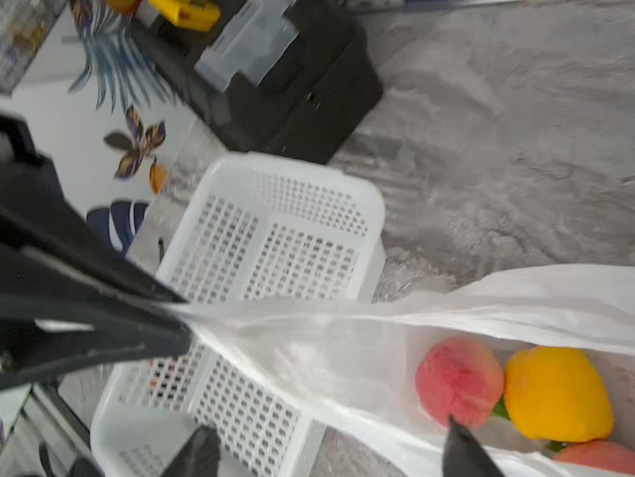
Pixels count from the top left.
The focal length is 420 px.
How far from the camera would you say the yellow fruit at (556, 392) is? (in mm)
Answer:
311
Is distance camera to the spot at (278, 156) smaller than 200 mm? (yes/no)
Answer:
no
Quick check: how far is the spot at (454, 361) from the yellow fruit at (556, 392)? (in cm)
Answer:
7.5
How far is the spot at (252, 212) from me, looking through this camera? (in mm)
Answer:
575
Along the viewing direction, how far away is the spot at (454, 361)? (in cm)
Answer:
33.5
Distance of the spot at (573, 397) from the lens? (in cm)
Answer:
30.7
